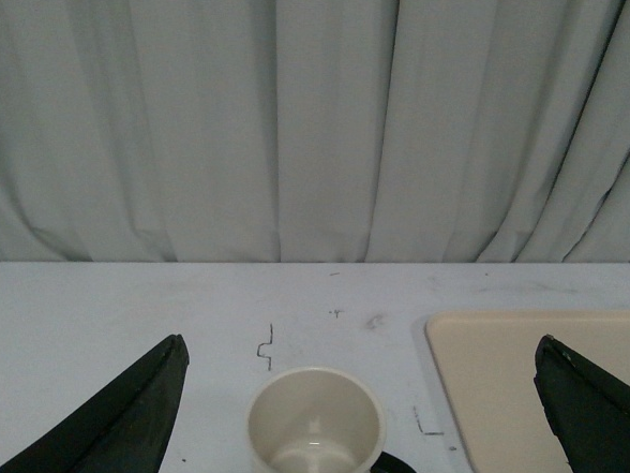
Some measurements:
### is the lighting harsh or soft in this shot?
Soft and fairly dim, with no harsh shadows.

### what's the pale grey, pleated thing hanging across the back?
a curtain

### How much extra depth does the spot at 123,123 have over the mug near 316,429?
Roughly 12.4cm.

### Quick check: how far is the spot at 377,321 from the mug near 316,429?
Roughly 17.5cm.

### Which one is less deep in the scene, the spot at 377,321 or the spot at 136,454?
The spot at 136,454.

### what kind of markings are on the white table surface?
thin dark pen-like lines and faint smudges

